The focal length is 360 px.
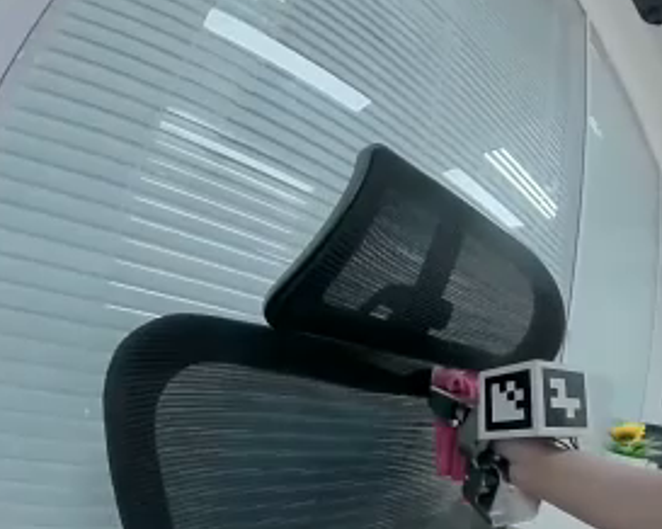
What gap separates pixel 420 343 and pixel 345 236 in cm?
17.3

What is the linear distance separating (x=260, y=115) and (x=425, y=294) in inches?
11.78

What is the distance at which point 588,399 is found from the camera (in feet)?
0.81

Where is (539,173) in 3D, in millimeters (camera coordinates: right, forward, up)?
(489, 806, 243)

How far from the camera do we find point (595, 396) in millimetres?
896

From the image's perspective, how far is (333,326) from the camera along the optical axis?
0.983 feet

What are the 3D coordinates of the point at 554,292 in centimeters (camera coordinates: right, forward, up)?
(26.5, 38.7, -2.4)

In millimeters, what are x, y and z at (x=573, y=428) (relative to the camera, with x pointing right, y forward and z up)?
(195, 232, -128)

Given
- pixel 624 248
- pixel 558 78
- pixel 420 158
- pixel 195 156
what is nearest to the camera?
pixel 195 156

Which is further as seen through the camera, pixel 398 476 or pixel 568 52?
pixel 568 52

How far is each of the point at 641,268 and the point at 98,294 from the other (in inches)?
71.28

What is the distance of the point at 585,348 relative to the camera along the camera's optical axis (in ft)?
2.81

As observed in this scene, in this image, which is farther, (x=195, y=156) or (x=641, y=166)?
(x=641, y=166)

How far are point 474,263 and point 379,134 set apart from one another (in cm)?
27.9

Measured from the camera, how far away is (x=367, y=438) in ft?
1.21

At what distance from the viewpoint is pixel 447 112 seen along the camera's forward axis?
65.4cm

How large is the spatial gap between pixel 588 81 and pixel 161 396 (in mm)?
1389

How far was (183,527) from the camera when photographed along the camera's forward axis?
0.24 m

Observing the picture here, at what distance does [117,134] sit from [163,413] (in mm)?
279

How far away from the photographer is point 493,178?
2.316 feet

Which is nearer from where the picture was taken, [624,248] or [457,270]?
[457,270]

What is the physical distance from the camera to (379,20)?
0.59m

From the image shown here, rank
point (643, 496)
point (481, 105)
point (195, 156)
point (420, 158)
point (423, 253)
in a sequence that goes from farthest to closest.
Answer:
point (481, 105)
point (420, 158)
point (195, 156)
point (423, 253)
point (643, 496)
